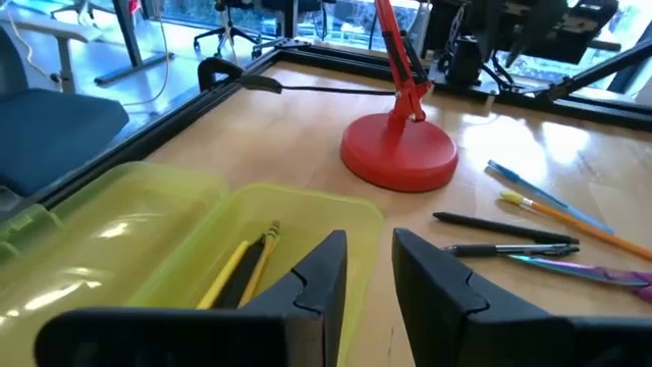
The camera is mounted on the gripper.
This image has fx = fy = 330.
Camera-to-spot at pixel (180,18) range? Answer: 307.2 cm.
From where this photo was taken, how far away is the spot at pixel (390,180)? Answer: 37.5 cm.
Determine whether the spot at pixel (209,181) is positioned at a distance of less than 56 cm from the camera. True or false? Answer: True.
Compare the depth of the spot at pixel (294,116) and the spot at pixel (184,48); which is closer to the camera? Answer: The spot at pixel (294,116).
For my depth test, please say which of the spot at pixel (254,38) and the spot at pixel (180,250) is the farther object. Answer: The spot at pixel (254,38).
